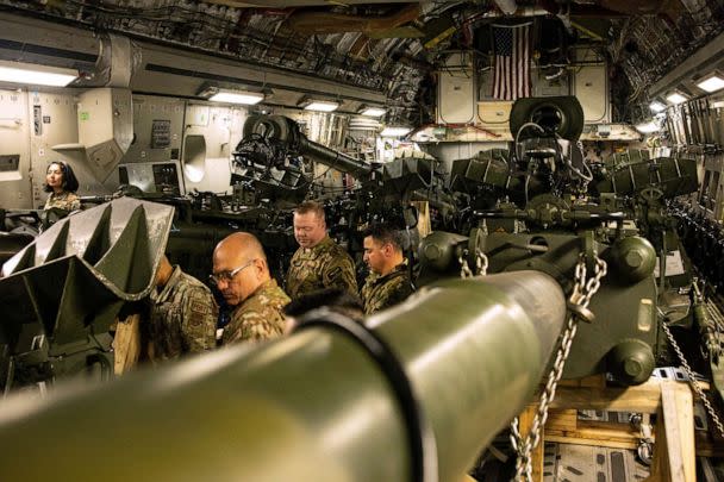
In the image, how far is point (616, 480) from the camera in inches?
197

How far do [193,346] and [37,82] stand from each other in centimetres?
524

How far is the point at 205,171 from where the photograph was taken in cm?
1228

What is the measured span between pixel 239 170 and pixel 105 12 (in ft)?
9.93

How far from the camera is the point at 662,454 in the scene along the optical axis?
3.55 metres

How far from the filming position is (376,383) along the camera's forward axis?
0.84 metres

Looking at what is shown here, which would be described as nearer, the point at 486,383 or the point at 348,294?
the point at 486,383

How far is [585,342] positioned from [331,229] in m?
6.57

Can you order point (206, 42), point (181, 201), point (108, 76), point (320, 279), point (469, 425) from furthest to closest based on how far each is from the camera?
point (206, 42) > point (108, 76) > point (181, 201) > point (320, 279) > point (469, 425)

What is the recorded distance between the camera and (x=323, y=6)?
11914 millimetres

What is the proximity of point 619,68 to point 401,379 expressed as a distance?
23604 millimetres

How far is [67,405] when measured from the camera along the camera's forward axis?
2.15ft

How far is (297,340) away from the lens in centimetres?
87

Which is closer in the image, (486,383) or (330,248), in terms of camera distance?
(486,383)

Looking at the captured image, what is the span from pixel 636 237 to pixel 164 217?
2.27m

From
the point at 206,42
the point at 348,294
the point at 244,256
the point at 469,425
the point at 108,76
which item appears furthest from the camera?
the point at 206,42

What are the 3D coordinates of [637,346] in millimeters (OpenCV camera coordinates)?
(1329, 511, 3309)

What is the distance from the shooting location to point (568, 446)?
5613mm

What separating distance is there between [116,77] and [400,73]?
12867 mm

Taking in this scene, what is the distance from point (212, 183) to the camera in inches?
491

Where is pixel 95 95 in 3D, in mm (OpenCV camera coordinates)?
(-3427, -1871, 8836)

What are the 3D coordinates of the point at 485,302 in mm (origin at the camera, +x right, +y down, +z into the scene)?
(235, 118, 1309)

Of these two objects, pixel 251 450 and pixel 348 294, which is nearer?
pixel 251 450
